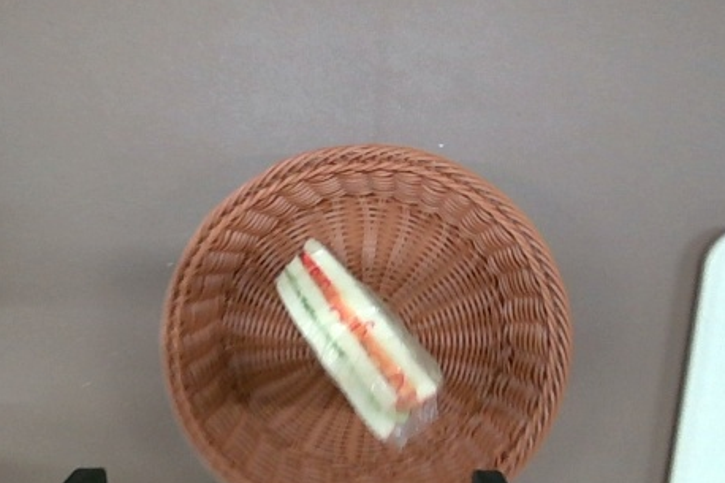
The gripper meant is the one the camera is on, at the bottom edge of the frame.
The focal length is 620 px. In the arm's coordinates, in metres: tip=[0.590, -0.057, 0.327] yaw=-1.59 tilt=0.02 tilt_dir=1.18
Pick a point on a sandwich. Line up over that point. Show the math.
Sandwich: pixel (355, 339)
Going straight down, the gripper lands at: (327, 300)
Offset right in the picture ≈ 0.018 m
Offset up in the picture ≈ -0.021 m
Picture right, in the arm's axes = (cos(yaw), sin(yaw)) = (cos(-1.59), sin(-1.59)) = (-0.019, -1.000)
Picture up, in the arm's axes = (-sin(yaw), cos(yaw)) = (1.000, -0.019)
Move = offset right · picture right + offset up · picture up = 0.018 · (-0.019, -1.000) + (-0.021) · (1.000, -0.019) = (-0.021, -0.018) m
New position = tip + move = (0.590, -0.057) + (-0.021, -0.018) = (0.569, -0.075) m
Distance to move = √((-0.021)² + (-0.018)²) = 0.028 m
Lined up before moving (within 0.02 m)? 0.028 ≥ 0.02, so no
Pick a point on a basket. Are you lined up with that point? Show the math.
Basket: pixel (223, 251)
Going straight down, the gripper lands at: (327, 300)
Offset right in the picture ≈ -0.076 m
Offset up in the picture ≈ 0.031 m
Picture right, in the arm's axes = (cos(yaw), sin(yaw)) = (cos(-1.59), sin(-1.59)) = (-0.019, -1.000)
Picture up, in the arm's axes = (-sin(yaw), cos(yaw)) = (1.000, -0.019)
Move = offset right · picture right + offset up · picture up = -0.076 · (-0.019, -1.000) + 0.031 · (1.000, -0.019) = (0.032, 0.075) m
New position = tip + move = (0.590, -0.057) + (0.032, 0.075) = (0.622, 0.018) m
Distance to move = √(0.032² + 0.075²) = 0.082 m
Lined up (within 0.02 m)? 0.082 ≥ 0.02, so no
